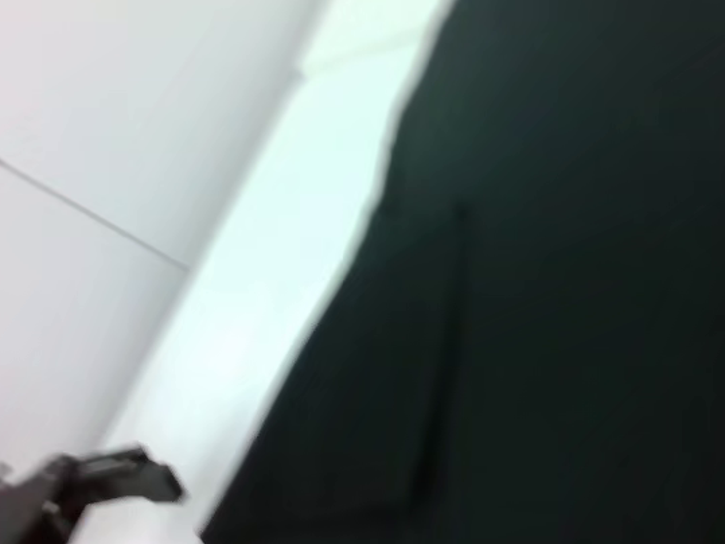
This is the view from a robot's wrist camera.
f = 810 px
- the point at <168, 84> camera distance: 80.6 centimetres
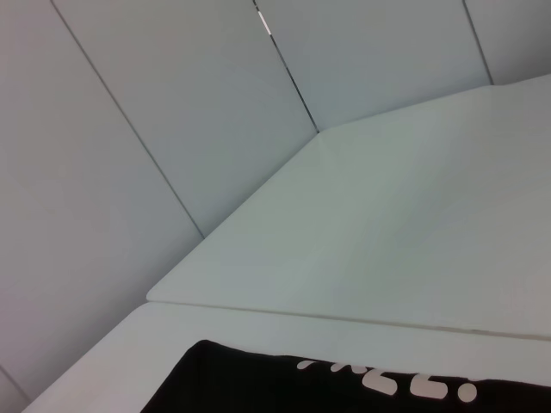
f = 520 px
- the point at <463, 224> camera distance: 59.1 centimetres
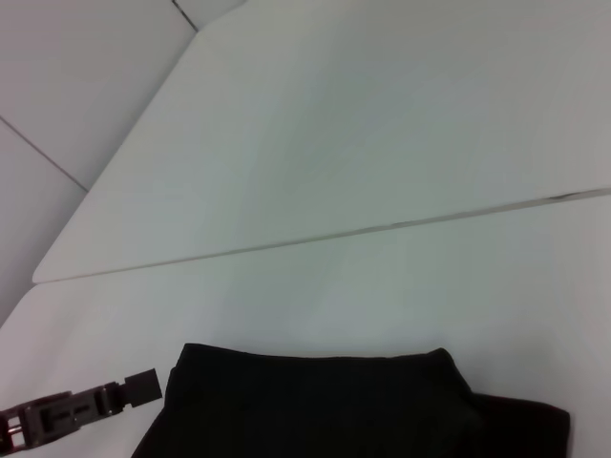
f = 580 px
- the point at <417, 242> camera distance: 40.1 centimetres
